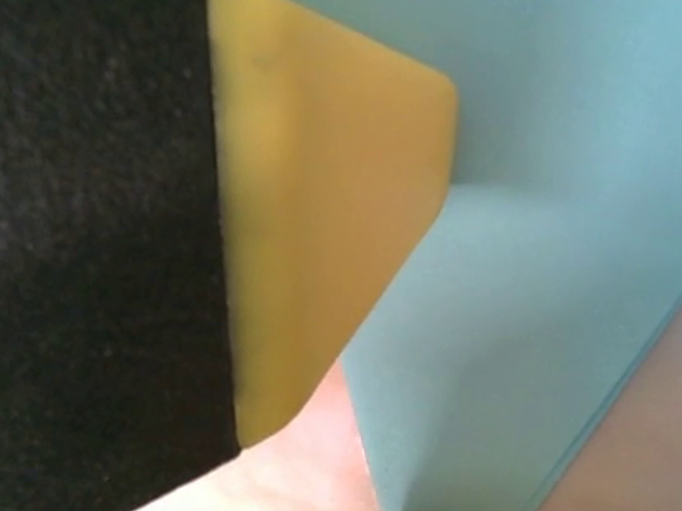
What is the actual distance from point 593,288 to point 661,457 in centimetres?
2.1

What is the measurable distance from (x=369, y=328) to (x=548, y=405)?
0.087 ft

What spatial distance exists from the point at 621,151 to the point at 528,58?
0.015 m

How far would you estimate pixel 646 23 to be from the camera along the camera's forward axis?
0.067m

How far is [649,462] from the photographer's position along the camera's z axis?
7.0 centimetres

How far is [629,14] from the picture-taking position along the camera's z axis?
6.7 cm

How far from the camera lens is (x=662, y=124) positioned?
0.218ft

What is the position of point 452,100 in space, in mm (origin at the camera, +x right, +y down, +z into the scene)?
(13, -18, 76)

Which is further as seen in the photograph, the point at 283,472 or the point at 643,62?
the point at 283,472

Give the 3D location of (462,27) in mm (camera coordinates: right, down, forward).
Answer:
(15, -27, 78)

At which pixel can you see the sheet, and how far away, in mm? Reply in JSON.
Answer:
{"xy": [591, 181], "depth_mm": 71}

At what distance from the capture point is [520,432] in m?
0.079

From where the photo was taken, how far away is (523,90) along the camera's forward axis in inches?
2.95

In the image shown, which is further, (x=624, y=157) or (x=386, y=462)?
(x=386, y=462)

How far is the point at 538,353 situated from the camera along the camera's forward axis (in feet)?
0.252

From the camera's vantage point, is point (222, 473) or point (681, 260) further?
point (222, 473)

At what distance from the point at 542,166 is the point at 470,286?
0.017 meters

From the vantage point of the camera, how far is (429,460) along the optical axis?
0.087 m
